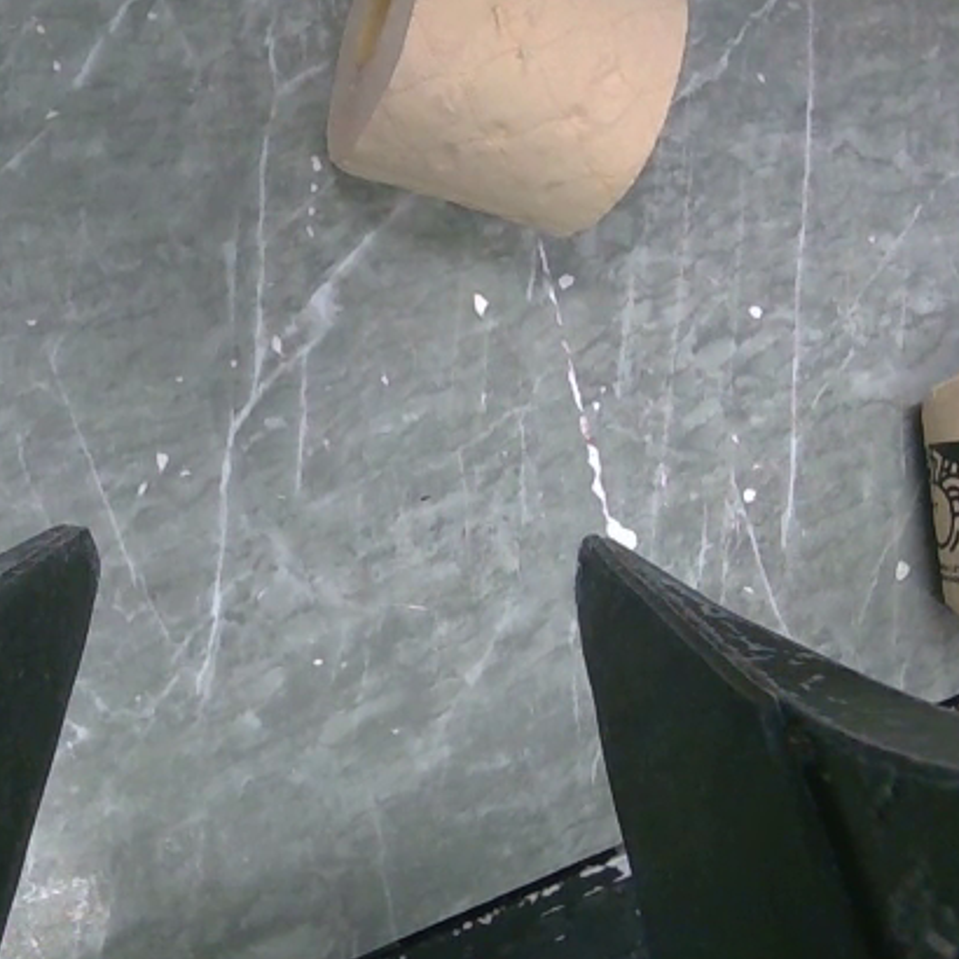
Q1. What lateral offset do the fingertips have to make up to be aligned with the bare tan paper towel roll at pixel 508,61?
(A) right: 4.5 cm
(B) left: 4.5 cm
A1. (A)

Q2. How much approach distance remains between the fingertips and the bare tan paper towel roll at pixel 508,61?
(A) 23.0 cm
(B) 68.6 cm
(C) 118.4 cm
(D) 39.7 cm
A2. (A)

